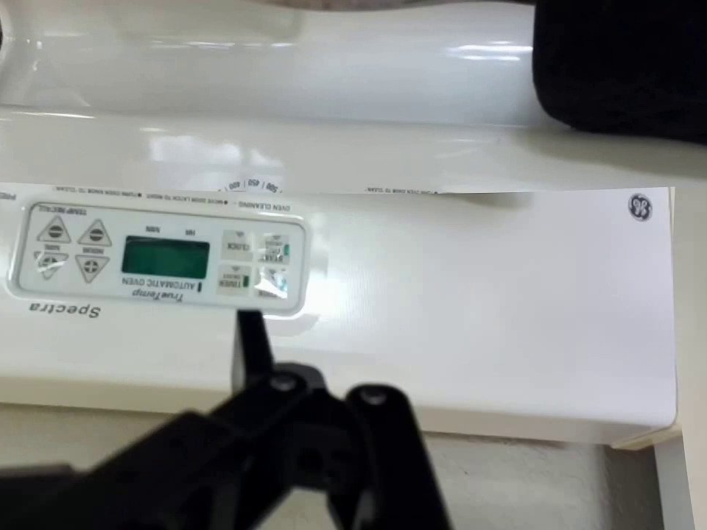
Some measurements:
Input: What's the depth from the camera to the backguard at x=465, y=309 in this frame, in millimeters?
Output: The backguard at x=465, y=309 sits about 312 millimeters away.
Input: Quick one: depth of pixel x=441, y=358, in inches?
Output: Roughly 12.2 inches.
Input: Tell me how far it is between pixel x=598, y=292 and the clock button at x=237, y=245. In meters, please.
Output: 0.217 meters or so.
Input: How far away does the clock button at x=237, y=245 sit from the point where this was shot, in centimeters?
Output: Depth: 34.4 centimeters.
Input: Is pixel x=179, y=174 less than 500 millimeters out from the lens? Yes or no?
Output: yes
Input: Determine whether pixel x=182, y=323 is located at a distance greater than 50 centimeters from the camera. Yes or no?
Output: no
